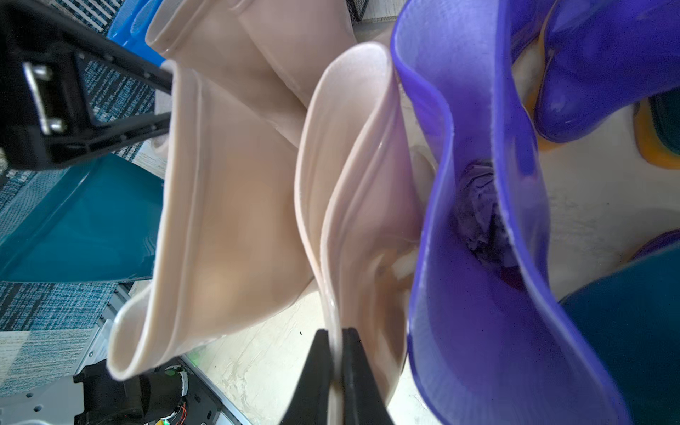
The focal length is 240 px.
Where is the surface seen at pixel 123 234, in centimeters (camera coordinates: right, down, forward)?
(-24.1, 2.6, 27.0)

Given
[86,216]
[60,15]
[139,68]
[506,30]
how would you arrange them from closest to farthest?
[506,30] → [60,15] → [139,68] → [86,216]

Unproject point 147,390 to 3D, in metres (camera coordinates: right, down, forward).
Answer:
(-0.282, 0.251, 0.357)

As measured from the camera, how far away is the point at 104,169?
22.4 cm

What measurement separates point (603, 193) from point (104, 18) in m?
0.84

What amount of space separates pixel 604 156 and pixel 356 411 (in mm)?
409

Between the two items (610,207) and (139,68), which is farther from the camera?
(610,207)

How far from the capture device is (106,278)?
29.4 cm

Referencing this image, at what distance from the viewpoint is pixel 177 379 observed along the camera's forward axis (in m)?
0.40

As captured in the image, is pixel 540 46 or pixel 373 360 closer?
pixel 373 360

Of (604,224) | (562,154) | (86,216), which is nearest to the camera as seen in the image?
(86,216)

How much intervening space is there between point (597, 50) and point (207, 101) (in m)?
0.33

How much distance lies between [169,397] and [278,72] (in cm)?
48.3

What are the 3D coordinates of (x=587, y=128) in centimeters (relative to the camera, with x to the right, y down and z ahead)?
(27.3, -8.3, 25.8)

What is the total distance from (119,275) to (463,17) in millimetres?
414

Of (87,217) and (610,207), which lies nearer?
(87,217)

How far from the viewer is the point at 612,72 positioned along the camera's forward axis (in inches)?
8.22

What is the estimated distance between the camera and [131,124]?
0.13m

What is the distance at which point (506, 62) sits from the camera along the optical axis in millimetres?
81

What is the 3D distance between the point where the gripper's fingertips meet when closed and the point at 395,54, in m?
0.12

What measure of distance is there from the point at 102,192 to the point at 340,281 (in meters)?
0.26

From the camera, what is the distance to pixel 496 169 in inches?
3.04

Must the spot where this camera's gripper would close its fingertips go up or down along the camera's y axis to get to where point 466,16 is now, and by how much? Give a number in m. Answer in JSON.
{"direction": "up", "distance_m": 0.126}

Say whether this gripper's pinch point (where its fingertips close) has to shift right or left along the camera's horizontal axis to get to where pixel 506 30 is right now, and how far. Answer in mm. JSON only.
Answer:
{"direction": "right", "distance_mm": 57}

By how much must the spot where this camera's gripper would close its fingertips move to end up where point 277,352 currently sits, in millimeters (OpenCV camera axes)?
(-91, 155, 276)

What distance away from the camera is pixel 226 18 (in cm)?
25.8

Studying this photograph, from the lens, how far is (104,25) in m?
0.46
